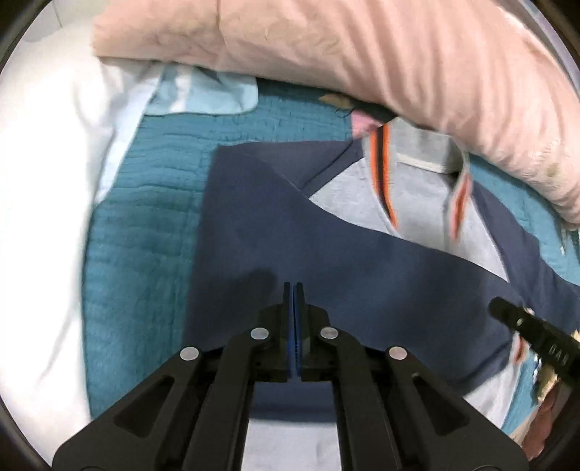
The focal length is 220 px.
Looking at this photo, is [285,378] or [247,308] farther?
[247,308]

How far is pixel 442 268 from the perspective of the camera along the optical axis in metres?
0.172

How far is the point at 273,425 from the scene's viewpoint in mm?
133

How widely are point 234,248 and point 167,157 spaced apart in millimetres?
119

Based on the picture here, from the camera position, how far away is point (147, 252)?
6.54 inches

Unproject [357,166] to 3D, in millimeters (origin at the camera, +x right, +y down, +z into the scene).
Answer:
(61, -63, 192)

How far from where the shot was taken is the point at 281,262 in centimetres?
17.1

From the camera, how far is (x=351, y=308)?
167 millimetres

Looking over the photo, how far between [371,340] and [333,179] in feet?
0.462

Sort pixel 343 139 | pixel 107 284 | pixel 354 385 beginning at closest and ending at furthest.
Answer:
1. pixel 354 385
2. pixel 107 284
3. pixel 343 139

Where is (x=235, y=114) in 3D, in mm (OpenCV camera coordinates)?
(-57, -126, 204)

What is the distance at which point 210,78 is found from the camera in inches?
7.63

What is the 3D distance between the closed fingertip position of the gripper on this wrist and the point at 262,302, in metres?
0.037

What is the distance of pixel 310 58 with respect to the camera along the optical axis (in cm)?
14.6

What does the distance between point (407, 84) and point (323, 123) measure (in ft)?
0.325

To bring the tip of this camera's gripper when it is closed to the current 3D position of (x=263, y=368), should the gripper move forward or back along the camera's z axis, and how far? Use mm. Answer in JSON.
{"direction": "back", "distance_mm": 65}

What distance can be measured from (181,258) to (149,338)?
7.9cm

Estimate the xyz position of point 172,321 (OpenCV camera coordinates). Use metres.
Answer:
(-0.097, 0.071, 0.155)

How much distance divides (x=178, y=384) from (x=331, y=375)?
5.1 centimetres

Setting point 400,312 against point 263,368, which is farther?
point 400,312

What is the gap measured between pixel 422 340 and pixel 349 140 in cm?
20.2

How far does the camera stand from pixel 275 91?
0.213 m

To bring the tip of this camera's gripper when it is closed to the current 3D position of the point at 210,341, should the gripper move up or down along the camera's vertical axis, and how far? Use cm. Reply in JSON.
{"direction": "down", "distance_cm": 4.3}

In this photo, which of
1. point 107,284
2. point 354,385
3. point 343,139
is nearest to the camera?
point 354,385

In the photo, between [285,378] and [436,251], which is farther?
[436,251]

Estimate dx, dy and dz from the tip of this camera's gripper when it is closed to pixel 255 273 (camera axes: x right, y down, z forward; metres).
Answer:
(-0.026, -0.006, 0.035)

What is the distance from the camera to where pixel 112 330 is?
13.9 centimetres
